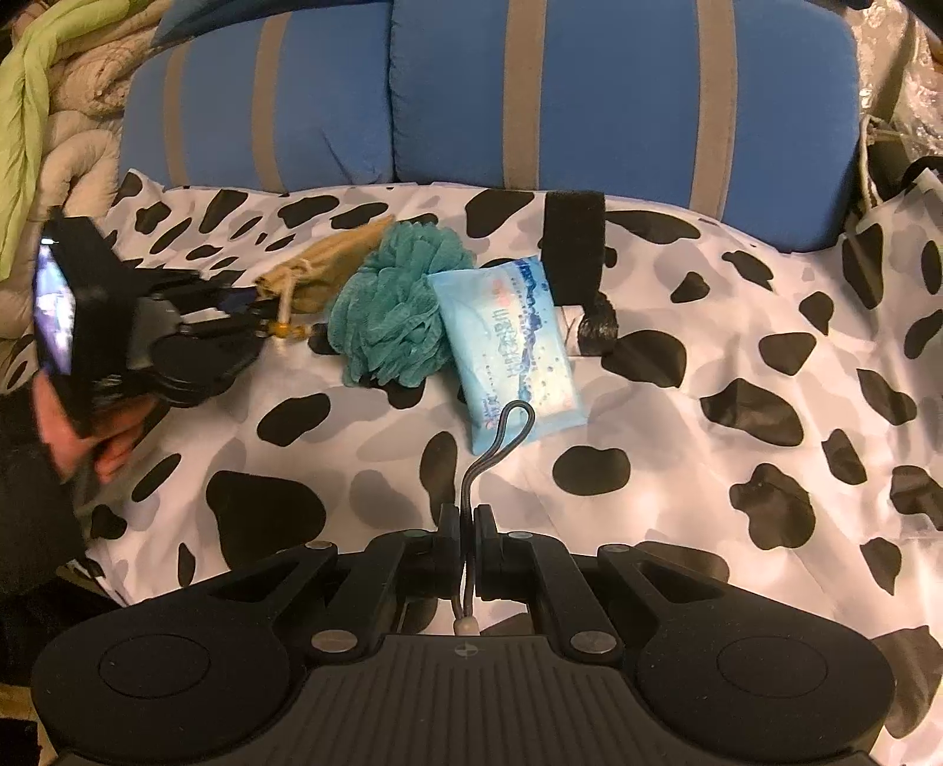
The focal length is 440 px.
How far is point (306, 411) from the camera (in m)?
0.333
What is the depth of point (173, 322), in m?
0.216
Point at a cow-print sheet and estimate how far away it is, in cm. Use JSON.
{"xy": [764, 408], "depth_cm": 27.2}
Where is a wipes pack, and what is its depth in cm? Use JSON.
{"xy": [499, 314], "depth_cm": 28.5}
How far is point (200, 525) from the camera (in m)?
0.272
